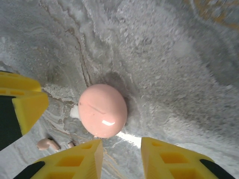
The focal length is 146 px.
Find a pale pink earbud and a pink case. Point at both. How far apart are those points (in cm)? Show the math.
Pale pink earbud: pixel (46, 143), depth ≈ 19.4 cm
Pink case: pixel (103, 110), depth ≈ 11.5 cm
Gap in the image plane ≈ 10.2 cm
Depth gap = 19.4 - 11.5 = 7.9 cm
Distance = √(gap in the image plane² + depth gap²) = √(10.2² + 7.9²) = 12.9 cm
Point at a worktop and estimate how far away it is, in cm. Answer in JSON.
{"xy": [179, 56], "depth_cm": 10.5}
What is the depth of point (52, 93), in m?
0.184
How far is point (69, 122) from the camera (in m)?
0.175
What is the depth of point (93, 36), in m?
0.140
